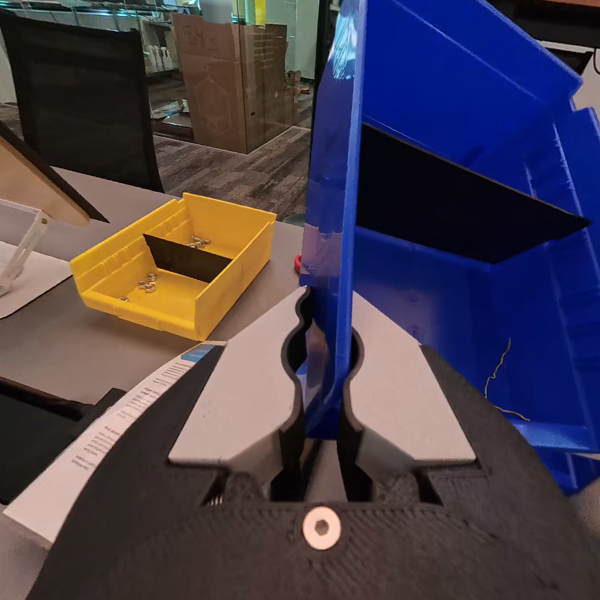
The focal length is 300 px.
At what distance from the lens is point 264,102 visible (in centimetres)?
328.3

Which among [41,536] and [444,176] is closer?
[444,176]

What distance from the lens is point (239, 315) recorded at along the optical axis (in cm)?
55.3

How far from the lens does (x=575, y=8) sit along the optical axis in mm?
1127

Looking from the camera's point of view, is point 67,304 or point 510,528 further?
point 67,304

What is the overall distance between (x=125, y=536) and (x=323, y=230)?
0.120 metres

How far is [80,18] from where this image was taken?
406.3cm

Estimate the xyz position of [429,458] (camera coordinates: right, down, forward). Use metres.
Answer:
(0.027, 0.033, 0.059)

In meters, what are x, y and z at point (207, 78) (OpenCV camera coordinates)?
(-0.783, -1.916, 2.854)

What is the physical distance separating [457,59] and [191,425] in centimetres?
31.2

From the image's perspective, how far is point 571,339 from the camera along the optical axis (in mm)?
198

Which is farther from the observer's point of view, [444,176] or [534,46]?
[534,46]

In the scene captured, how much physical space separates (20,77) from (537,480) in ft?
5.049

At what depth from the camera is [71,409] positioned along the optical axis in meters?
0.403

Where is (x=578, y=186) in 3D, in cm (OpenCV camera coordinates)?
(21.3, -8.6, 22.0)

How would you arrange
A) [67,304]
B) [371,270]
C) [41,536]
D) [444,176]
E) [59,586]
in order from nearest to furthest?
1. [59,586]
2. [444,176]
3. [371,270]
4. [41,536]
5. [67,304]

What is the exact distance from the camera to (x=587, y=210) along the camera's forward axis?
0.210m

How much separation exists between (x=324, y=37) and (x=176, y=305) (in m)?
1.470

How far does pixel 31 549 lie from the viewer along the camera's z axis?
0.992 feet

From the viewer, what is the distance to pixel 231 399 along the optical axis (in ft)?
0.253

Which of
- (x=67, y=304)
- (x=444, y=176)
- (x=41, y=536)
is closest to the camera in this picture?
(x=444, y=176)

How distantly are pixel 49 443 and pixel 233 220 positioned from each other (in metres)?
0.470
